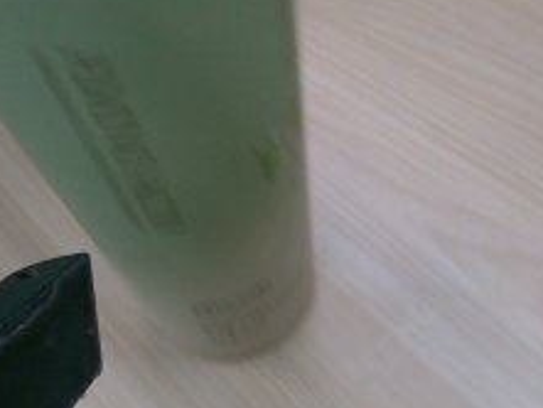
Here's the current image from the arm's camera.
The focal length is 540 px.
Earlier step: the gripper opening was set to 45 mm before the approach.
Is the surface at <534, 119> less than 200 millimeters away from where the picture was taken? True or false?
false
I want to know how far the surface at <522, 195> is from the camera. Measure in millimetres. No need to be exact. Reply in plain English.
Estimated at 267 millimeters.
Which lies at the greater depth: the bottle near <153, 153> or the surface at <433, 106>? Reply in plain English.
the surface at <433, 106>
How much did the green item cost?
The photo doesn't show its price, so I can't tell.
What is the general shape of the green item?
It is rounded and elongated, roughly like a cylinder or tube.
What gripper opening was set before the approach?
45 mm
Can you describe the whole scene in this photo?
A green container with a paler lower end and blurry printed text is seen on a light surface with a wood-grain pattern. A dark gripper part shows at the lower left edge, and the image is somewhat blurred.
Of the two, the surface at <116, 212> and the surface at <153, 111>, which one is farther back? Reply in plain English.
The more distant is the surface at <116, 212>.
